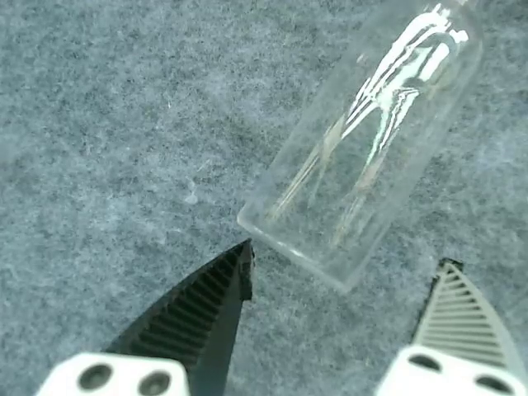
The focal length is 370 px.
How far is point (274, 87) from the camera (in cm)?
14.5
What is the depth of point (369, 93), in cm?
14.2
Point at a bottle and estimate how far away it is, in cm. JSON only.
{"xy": [323, 205], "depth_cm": 13.8}
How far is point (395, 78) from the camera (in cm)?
14.2
